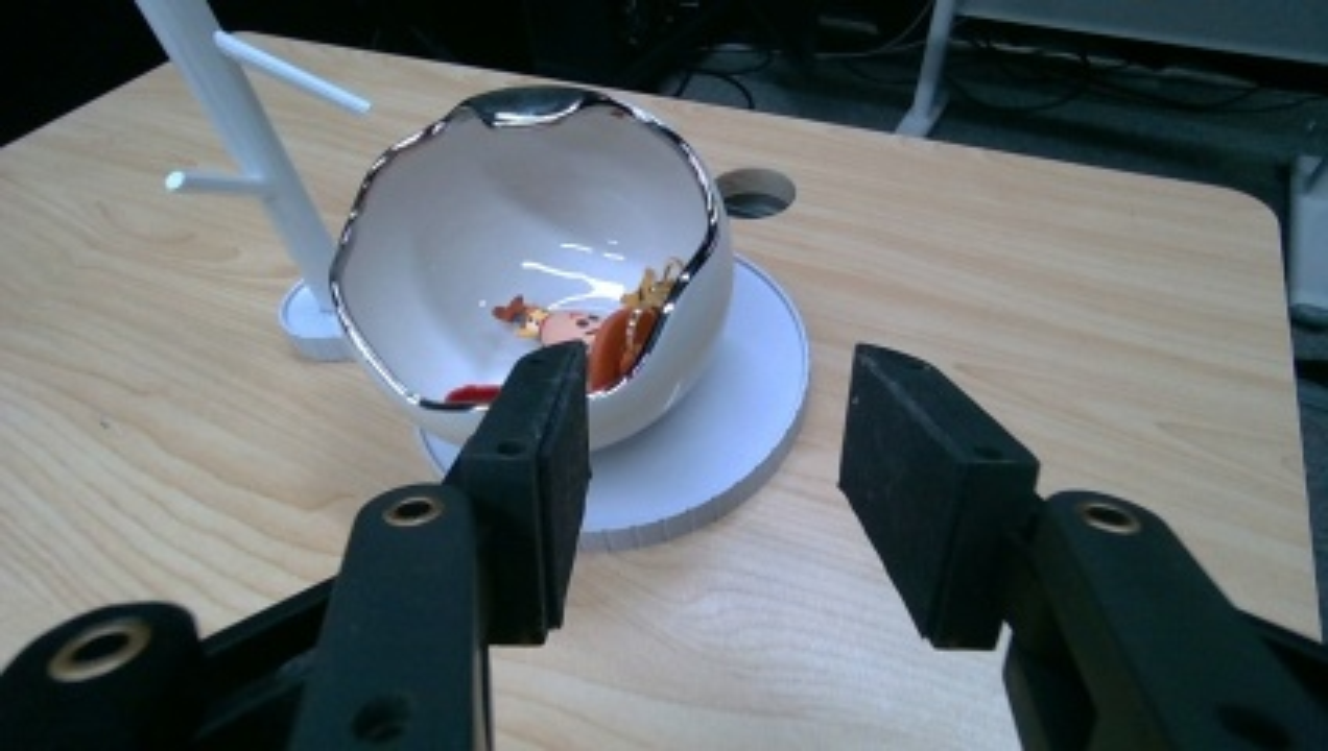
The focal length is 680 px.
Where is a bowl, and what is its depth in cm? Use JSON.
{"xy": [537, 229], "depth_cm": 29.1}
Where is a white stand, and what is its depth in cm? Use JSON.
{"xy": [205, 51], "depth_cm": 23.9}
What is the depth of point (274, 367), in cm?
32.5
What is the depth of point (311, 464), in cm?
28.5
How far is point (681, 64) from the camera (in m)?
1.79
